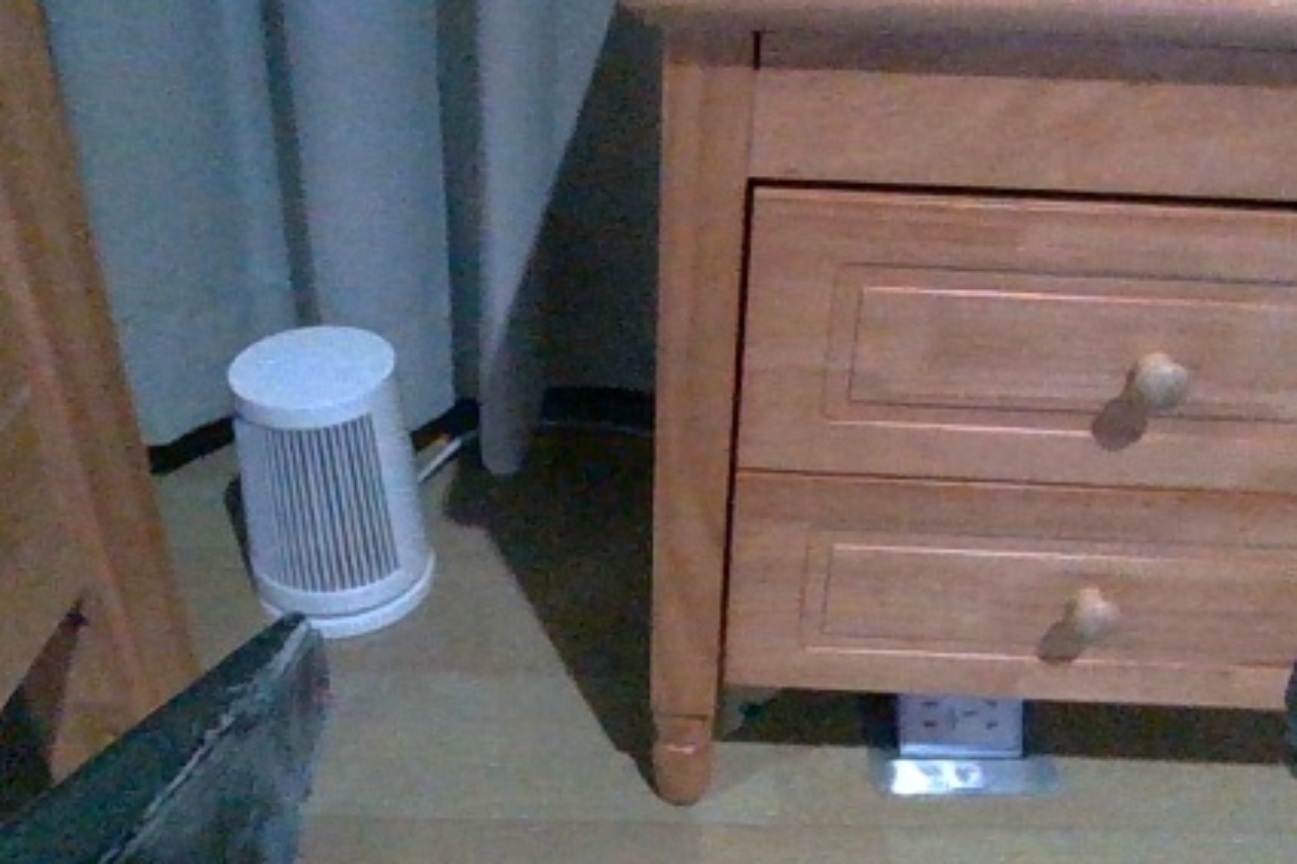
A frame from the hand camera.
In the real world, the longest dimension of the small white fan heater is about 223 millimeters.
Measured across, the small white fan heater comes to 121 millimeters.
Straight-line distance, the power strip near x=959, y=734 to the small white fan heater near x=328, y=471: 450 millimeters.
The z-distance from the camera to the power strip is 766 millimeters.
